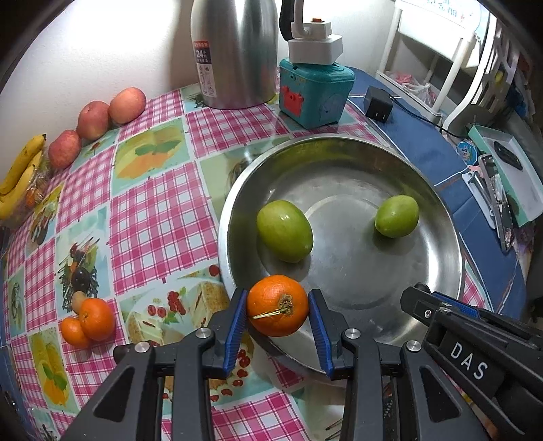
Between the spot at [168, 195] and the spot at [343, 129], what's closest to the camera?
the spot at [168, 195]

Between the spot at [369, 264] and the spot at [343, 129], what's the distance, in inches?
approximately 7.7 inches

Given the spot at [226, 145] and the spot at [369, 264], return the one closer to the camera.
the spot at [369, 264]

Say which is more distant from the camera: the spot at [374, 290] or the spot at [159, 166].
the spot at [159, 166]

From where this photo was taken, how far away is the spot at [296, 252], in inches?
approximately 6.0 inches

